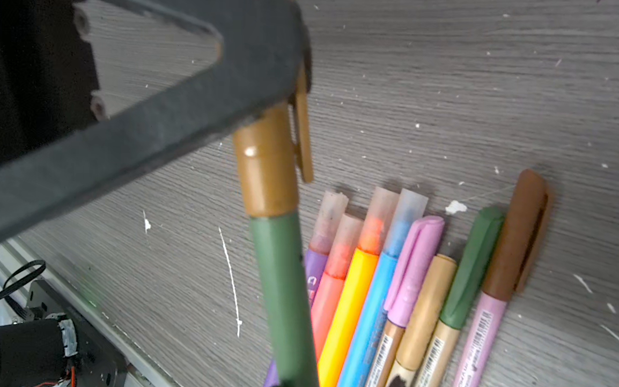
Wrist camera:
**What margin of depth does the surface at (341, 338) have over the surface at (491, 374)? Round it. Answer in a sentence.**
The depth offset of the surface at (341, 338) relative to the surface at (491, 374) is 4cm.

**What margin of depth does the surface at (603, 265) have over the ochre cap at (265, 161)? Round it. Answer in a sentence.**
The depth offset of the surface at (603, 265) relative to the ochre cap at (265, 161) is 7cm.

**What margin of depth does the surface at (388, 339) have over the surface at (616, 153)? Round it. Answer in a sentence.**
The depth offset of the surface at (388, 339) relative to the surface at (616, 153) is 4cm.

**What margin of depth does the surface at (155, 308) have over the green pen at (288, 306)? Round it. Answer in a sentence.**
The depth offset of the surface at (155, 308) relative to the green pen at (288, 306) is 25cm.

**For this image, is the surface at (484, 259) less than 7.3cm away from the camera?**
no

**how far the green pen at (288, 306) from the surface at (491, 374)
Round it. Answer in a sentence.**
The real-world distance between the green pen at (288, 306) and the surface at (491, 374) is approximately 14cm.

